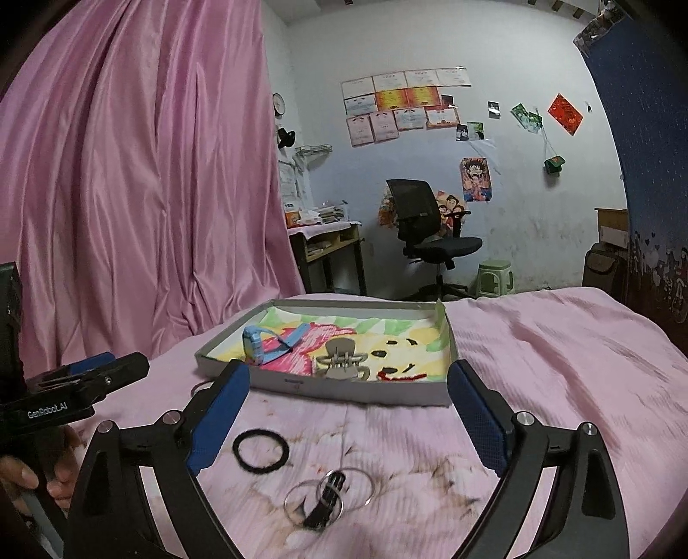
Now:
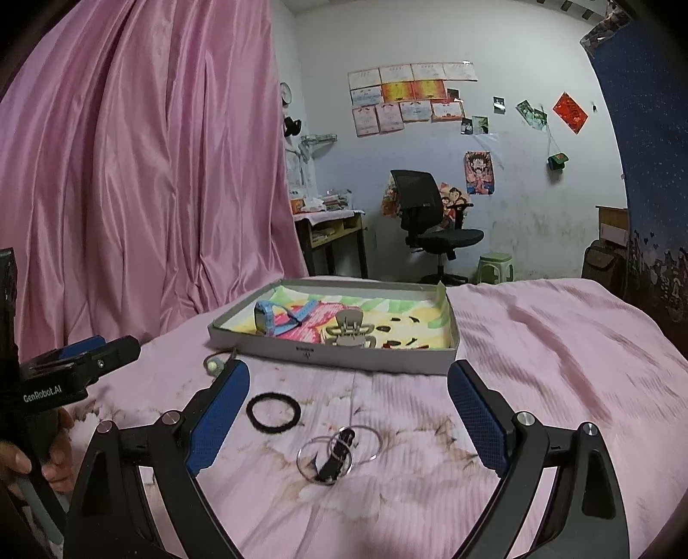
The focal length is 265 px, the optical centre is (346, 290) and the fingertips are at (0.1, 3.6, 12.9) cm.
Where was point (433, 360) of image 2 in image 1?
[431, 392]
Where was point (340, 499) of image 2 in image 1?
[327, 550]
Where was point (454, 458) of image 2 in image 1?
[452, 504]
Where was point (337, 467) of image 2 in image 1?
[326, 513]
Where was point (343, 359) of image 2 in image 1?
[335, 392]
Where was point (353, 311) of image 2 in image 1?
[344, 339]
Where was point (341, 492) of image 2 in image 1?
[329, 543]
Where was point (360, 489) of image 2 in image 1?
[350, 540]
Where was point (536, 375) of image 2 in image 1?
[543, 403]
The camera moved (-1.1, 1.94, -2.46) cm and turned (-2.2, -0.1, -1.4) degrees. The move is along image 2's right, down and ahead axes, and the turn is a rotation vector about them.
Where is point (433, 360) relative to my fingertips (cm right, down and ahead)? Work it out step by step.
Same point in image 1: (431, 392)
Lens distortion: too large to triangulate
Depth by eye ≈ 27.8 cm
Right of the camera ≈ 9.8 cm
Down from the camera ≈ 7.9 cm
Offset = (right, down, depth) - fingertips = (9.8, 7.9, 27.8) - (0.1, 3.6, 12.9) = (9.7, 4.3, 14.9) cm
Between the fingers? no
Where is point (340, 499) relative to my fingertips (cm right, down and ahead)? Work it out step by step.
Same point in image 1: (327, 550)
Lens distortion: too large to triangulate
Depth by eye ≈ 13.1 cm
Right of the camera ≈ -0.4 cm
Down from the camera ≈ 13.4 cm
Offset = (right, down, depth) - fingertips = (-0.4, 13.4, 13.1) - (0.1, 3.6, 12.9) = (-0.5, 9.8, 0.2) cm
Between the fingers? no
